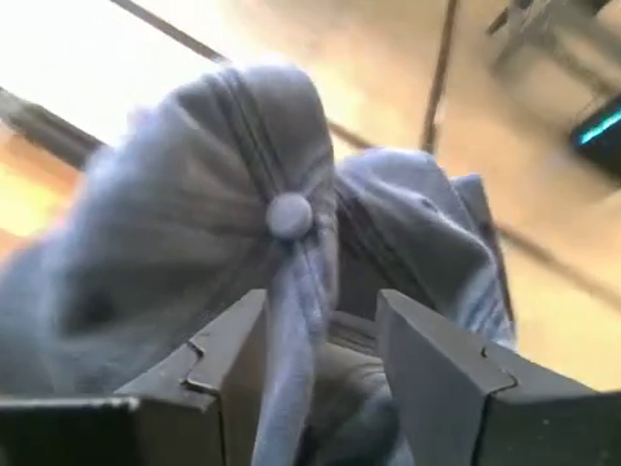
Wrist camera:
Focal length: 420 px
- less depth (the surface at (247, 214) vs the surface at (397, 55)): the surface at (247, 214)
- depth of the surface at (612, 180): 251 centimetres
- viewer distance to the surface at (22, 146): 27 centimetres
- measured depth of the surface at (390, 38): 220 centimetres
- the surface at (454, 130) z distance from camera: 198 centimetres
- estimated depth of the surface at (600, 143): 239 centimetres
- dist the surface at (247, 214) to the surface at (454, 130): 200 centimetres
